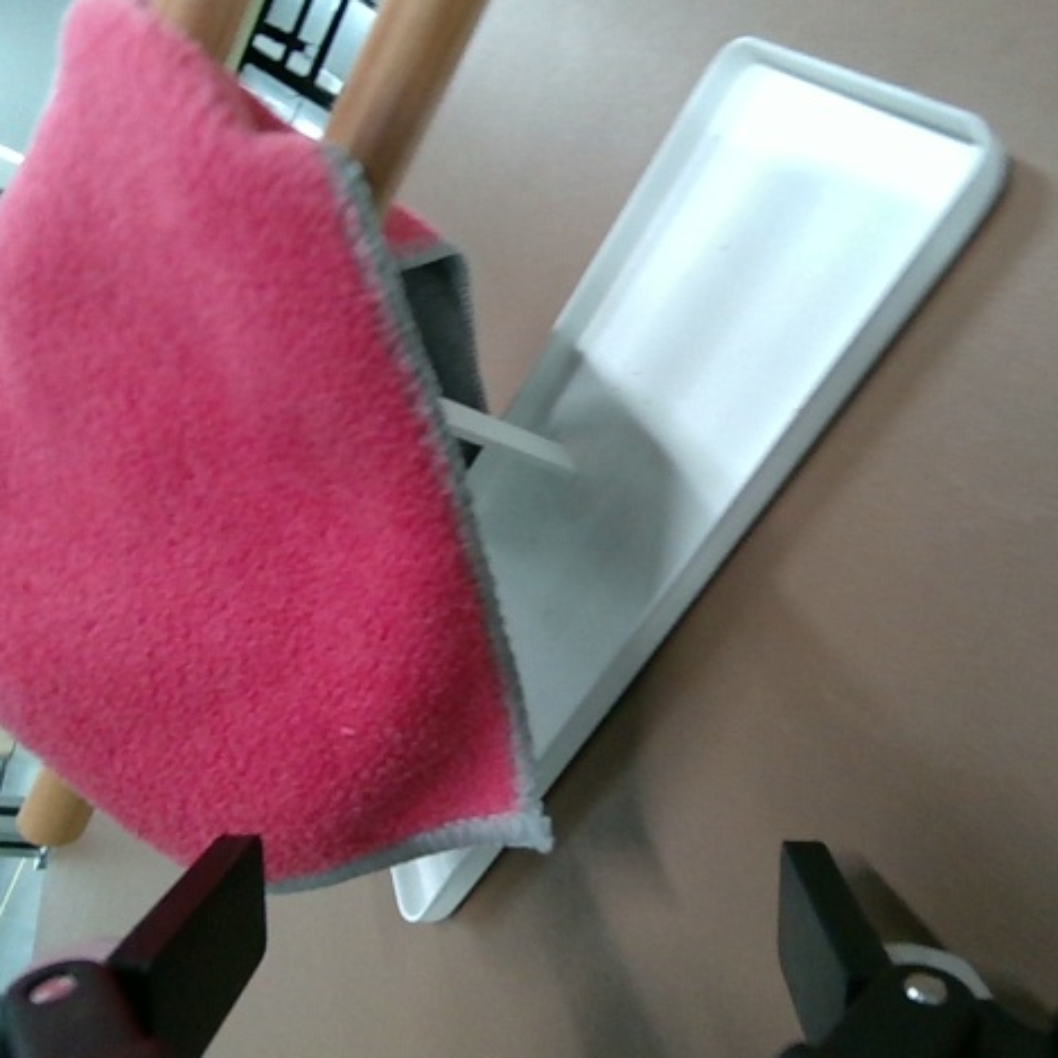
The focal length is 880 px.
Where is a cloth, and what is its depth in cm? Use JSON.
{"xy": [190, 540], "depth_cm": 16.0}
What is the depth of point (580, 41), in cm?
32.6
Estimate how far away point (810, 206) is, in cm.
19.9
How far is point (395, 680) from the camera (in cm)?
15.3
